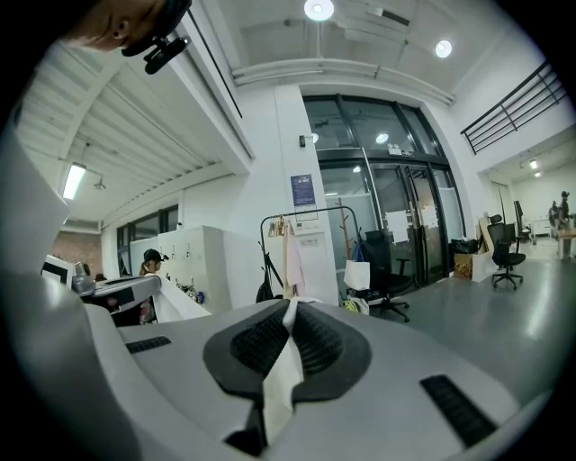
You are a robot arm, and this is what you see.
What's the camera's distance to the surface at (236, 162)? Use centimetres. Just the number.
164.2
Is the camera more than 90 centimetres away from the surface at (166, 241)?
yes
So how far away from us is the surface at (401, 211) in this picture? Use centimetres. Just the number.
213.2
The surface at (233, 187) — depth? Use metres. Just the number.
1.985
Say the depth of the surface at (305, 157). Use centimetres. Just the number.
193.4
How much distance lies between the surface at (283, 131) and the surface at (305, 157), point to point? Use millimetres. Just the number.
659
